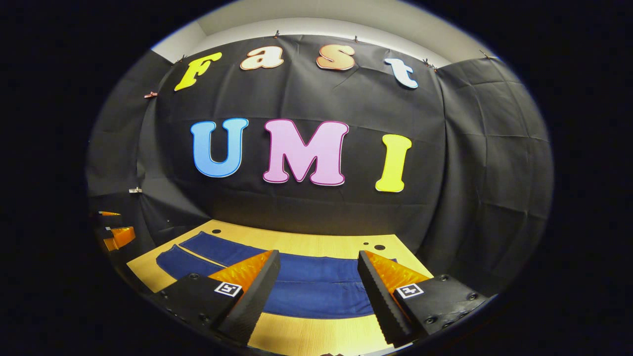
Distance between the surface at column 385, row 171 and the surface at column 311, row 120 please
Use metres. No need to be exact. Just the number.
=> 0.45
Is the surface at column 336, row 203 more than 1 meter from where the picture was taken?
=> no
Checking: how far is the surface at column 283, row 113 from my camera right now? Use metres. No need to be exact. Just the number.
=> 0.69
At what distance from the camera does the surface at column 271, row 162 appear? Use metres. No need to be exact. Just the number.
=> 0.71
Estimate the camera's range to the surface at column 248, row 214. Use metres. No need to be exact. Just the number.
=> 0.79
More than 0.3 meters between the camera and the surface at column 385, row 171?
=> yes
